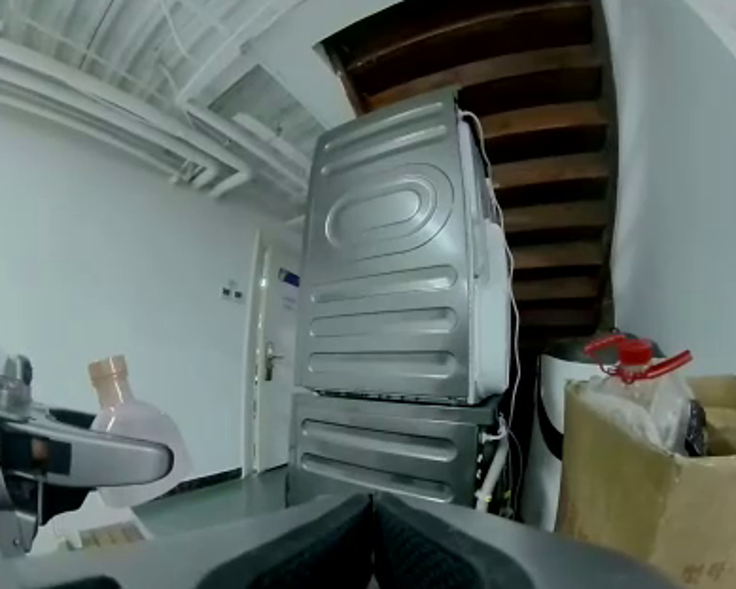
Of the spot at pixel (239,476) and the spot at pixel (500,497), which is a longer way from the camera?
The spot at pixel (239,476)
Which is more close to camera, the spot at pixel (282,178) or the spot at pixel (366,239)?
The spot at pixel (366,239)
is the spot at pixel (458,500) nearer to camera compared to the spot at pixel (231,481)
Yes
